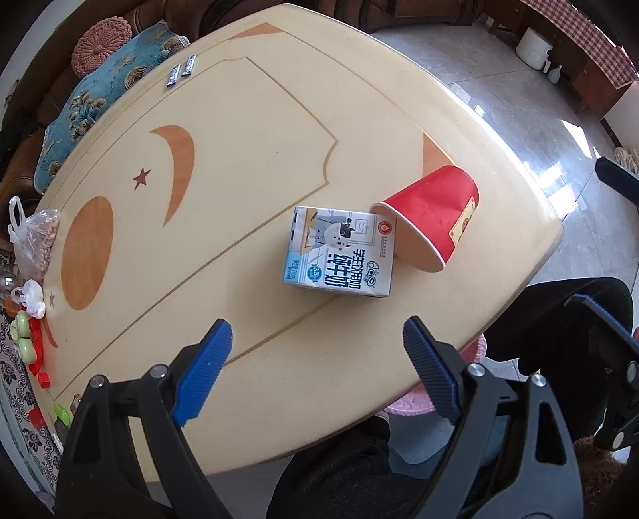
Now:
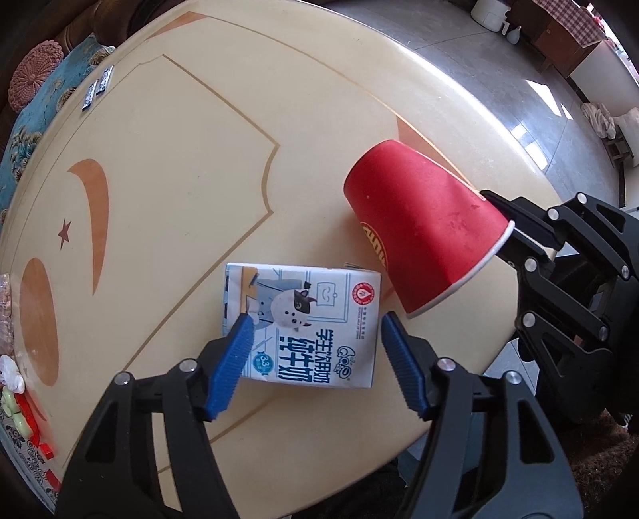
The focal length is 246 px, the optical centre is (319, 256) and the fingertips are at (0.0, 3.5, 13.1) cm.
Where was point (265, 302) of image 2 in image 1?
[320, 230]
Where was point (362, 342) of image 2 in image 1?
[383, 260]
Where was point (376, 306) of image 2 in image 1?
[392, 237]
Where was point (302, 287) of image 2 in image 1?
[346, 221]
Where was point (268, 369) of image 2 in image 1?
[318, 277]
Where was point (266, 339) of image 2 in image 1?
[319, 256]
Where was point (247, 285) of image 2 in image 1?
[309, 219]
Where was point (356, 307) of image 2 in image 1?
[380, 235]
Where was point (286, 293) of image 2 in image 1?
[335, 225]
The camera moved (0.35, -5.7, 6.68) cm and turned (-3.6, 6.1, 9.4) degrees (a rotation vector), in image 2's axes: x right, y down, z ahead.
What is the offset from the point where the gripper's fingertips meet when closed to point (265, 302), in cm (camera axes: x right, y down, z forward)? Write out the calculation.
In image 1: (320, 230)
Lens distortion: small
Without the rotation = (320, 230) rotated by (3.6, -6.1, -9.4) degrees = (288, 216)
Disparity in y = 216 - 302 = -86 px
Pixels from centre = 216 - 256 = -40 px
Depth = (focal length × move down - pixels from centre × move ahead) / disparity = (246 × (-5.7) - (-40) × 6.68) / (-86) = (-1402.2 - (-267.2)) / (-86) = -1135 / (-86) = 13.2 cm
Right of the camera = (x - centre x) × depth / focal length = (265 - 319) × 13.2 / 246 = -2.9 cm
Down from the camera = (y - centre y) × depth / focal length = (302 - 256) × 13.2 / 246 = 2.5 cm
Offset = (right, down, depth) - fingertips = (-2.9, 2.5, 13.2) - (0.0, 3.5, 13.1) = (-2.9, -1.0, 0.1) cm
Between the fingers? maybe
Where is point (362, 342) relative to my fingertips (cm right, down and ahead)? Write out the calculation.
In image 1: (383, 260)
Lens distortion: small
Without the rotation = (383, 260) rotated by (3.6, -6.1, -9.4) degrees = (354, 236)
Disparity in y = 236 - 342 = -106 px
Pixels from centre = 236 - 256 = -20 px
Depth = (focal length × move down - pixels from centre × move ahead) / disparity = (246 × (-5.7) - (-20) × 6.68) / (-106) = (-1402.2 - (-133.6)) / (-106) = -1268.6 / (-106) = 12.0 cm
Right of the camera ≈ 2.2 cm
Down from the camera ≈ 4.4 cm
Offset = (right, down, depth) - fingertips = (2.2, 4.4, 12.0) - (0.0, 3.5, 13.1) = (2.2, 0.9, -1.1) cm
Between the fingers? maybe
